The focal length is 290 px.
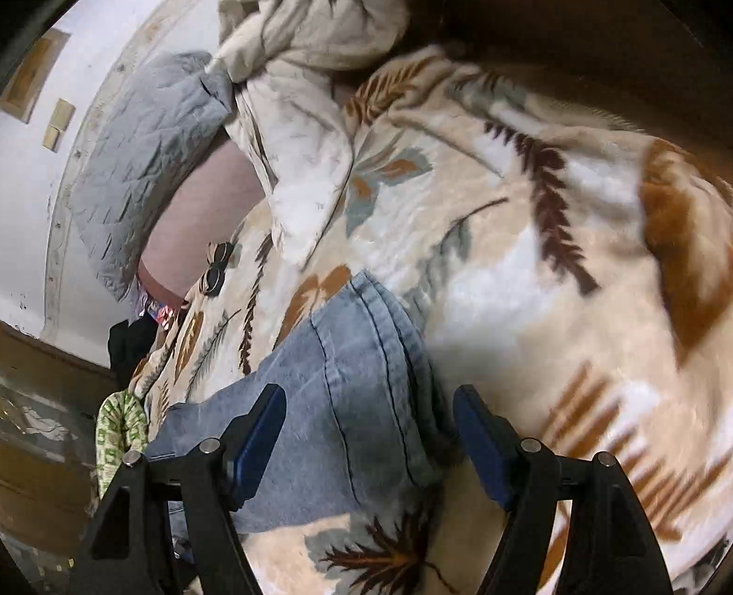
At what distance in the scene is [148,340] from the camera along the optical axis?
0.651 meters

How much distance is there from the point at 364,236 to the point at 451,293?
12.2cm

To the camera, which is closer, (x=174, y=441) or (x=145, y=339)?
(x=174, y=441)

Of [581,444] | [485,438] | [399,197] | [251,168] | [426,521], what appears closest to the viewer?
[485,438]

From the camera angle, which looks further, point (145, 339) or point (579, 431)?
point (145, 339)

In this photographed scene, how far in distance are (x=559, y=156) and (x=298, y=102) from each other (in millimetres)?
385

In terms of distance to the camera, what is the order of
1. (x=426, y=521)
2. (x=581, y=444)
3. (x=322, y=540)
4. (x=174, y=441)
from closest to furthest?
(x=581, y=444) → (x=426, y=521) → (x=322, y=540) → (x=174, y=441)

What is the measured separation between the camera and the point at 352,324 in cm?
22.0

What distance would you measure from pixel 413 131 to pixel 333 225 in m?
0.149

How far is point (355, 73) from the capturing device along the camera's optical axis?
372mm

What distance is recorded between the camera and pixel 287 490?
0.634 ft

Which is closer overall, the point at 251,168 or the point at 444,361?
the point at 444,361

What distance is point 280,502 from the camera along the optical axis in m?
0.194

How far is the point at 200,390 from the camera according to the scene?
0.403m

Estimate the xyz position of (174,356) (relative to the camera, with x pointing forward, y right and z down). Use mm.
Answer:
(544, -444, 129)

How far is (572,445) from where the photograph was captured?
104 millimetres

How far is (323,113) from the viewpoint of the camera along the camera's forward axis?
35.2 centimetres

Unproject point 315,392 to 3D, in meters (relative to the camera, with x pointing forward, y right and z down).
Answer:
(0.207, -0.039, 0.072)

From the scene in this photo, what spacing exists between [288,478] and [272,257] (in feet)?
0.896

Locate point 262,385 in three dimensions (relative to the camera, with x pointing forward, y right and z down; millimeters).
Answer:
(254, -101, 84)

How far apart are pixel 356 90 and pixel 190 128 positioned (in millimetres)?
299

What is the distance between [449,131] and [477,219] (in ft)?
0.398

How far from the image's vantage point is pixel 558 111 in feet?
0.557
